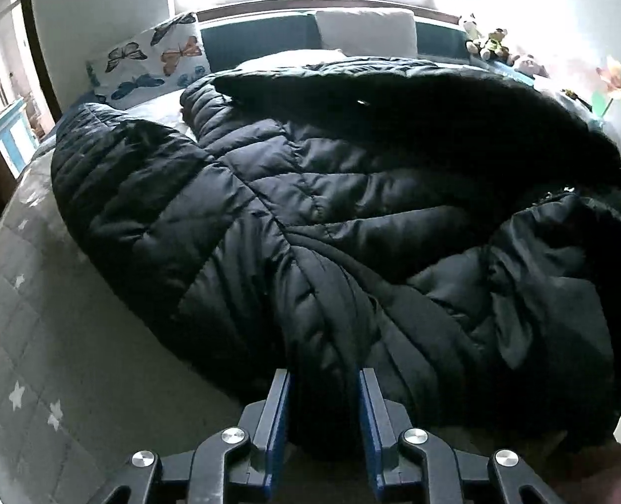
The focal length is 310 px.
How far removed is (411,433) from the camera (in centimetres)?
6.6

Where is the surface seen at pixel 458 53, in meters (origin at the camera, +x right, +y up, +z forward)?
(1.044, 1.521, 1.718)

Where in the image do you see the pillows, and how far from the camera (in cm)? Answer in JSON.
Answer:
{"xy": [147, 60], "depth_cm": 119.4}

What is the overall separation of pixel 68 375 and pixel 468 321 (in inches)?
10.50

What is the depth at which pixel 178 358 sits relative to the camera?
173 millimetres

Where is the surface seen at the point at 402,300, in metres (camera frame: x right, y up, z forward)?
(0.046, -0.023, 0.146)

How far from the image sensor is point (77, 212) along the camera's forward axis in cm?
17.5

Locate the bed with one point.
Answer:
(59, 350)

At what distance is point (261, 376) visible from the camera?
14.5 cm

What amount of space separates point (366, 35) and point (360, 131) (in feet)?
5.681

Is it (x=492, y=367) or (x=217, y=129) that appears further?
(x=217, y=129)

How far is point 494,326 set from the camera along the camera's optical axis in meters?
0.128

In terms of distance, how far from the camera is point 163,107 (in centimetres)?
41.6

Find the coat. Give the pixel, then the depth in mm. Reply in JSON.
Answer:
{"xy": [327, 212], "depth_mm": 178}

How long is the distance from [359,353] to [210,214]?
0.108 meters

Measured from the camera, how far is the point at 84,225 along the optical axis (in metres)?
0.171

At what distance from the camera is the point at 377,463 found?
59mm

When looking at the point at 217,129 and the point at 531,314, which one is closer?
the point at 531,314

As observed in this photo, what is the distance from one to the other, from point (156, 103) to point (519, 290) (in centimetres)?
56.7

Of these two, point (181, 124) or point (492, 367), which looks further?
point (181, 124)
